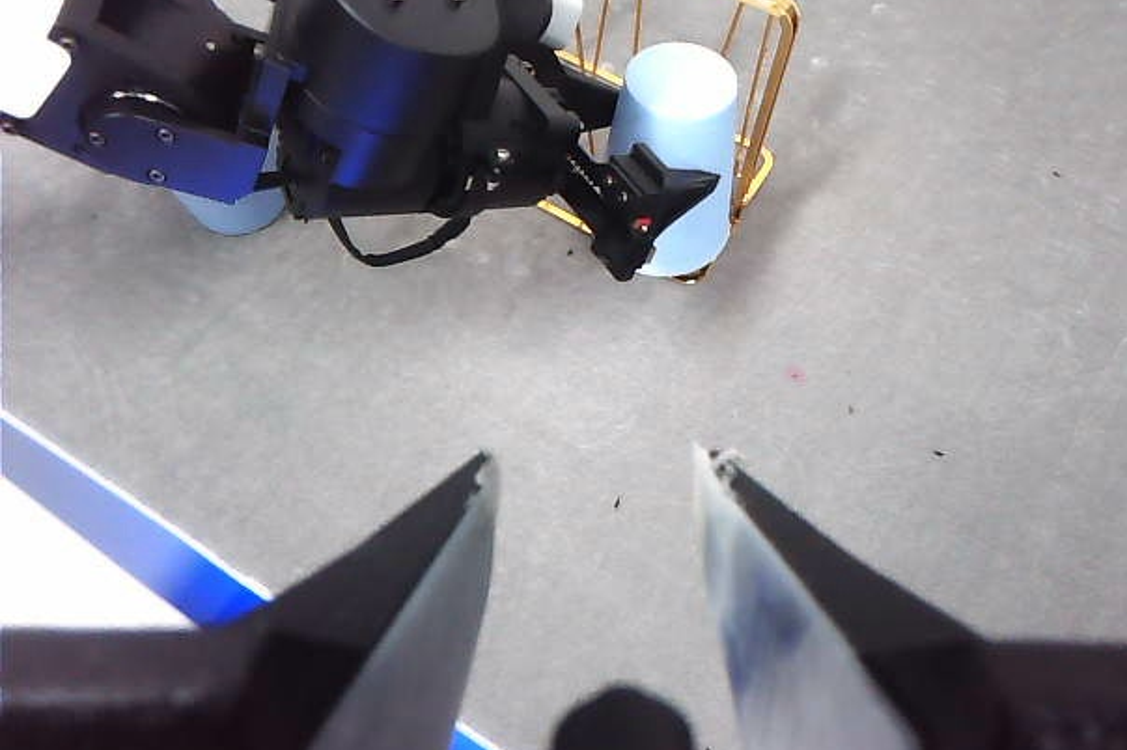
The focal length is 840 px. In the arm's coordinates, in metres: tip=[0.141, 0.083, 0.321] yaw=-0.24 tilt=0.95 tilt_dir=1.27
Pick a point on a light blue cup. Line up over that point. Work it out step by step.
Light blue cup: at (678, 103)
Spot straight below the gripper: (546, 723)
Error right in the image: about 0.044 m
Error up in the image: about 0.246 m
Image right, in the arm's axes = (cos(yaw), sin(yaw)) = (cos(-0.24), sin(-0.24)) = (0.971, -0.238)
Image up, in the arm's axes = (-sin(yaw), cos(yaw)) = (0.238, 0.971)
Move = error right * image right + error up * image up = 0.044 * (0.971, -0.238) + 0.246 * (0.238, 0.971) = (0.101, 0.228) m
Goal = tip + move = (0.141, 0.083) + (0.101, 0.228) = (0.242, 0.311) m
Length of the move = sqrt(0.101^2 + 0.228^2) = 0.249 m
Lined up to begin with (within 0.02 m)? 0.249 >= 0.02, so no
